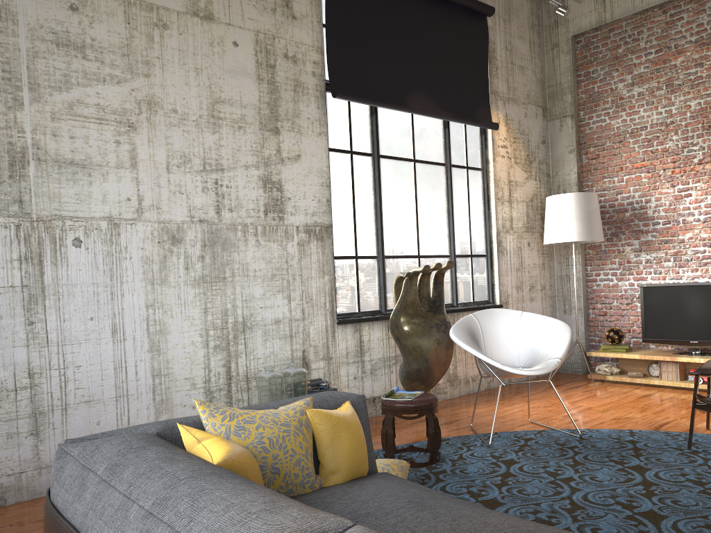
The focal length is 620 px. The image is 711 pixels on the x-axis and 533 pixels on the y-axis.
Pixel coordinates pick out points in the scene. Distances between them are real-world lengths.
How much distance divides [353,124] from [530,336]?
105 inches

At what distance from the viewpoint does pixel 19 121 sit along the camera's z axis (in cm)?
406

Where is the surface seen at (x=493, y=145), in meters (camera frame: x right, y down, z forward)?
(1.65, -1.69, 7.39)

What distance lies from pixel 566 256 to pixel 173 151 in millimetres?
5357

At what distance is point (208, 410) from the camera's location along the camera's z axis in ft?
7.22

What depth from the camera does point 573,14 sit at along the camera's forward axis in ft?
25.7

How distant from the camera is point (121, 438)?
201 centimetres

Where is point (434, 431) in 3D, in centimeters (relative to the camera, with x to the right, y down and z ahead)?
(60, 110, 466)

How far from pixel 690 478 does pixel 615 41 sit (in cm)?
572

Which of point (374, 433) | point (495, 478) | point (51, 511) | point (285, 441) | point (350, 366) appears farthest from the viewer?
point (350, 366)

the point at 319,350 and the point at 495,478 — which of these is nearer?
the point at 495,478

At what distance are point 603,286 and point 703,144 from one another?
1.99m

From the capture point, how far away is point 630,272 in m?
7.54

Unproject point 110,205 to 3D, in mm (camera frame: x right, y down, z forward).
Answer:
(-1767, -585, 4430)

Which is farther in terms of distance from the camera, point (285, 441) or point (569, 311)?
point (569, 311)

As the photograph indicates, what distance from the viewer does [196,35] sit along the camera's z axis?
4908 millimetres

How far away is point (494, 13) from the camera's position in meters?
7.48

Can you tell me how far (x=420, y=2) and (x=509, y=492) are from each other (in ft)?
16.9

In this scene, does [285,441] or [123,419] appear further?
[123,419]

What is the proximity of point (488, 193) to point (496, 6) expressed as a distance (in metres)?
2.30

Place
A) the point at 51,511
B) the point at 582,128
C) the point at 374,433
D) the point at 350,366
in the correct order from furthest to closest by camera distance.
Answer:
the point at 582,128 → the point at 350,366 → the point at 374,433 → the point at 51,511

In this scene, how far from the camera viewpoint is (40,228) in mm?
4127

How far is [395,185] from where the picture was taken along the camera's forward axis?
645 centimetres
